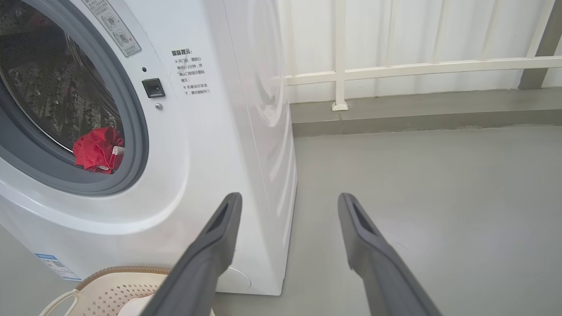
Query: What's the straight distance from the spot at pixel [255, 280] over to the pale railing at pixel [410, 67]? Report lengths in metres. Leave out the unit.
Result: 1.057
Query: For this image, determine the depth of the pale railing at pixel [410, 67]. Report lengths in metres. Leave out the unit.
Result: 1.049
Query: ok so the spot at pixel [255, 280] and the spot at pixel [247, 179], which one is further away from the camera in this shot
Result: spot at pixel [255, 280]
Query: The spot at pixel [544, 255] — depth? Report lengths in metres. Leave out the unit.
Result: 0.513
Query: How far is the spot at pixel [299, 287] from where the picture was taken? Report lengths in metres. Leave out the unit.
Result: 0.544
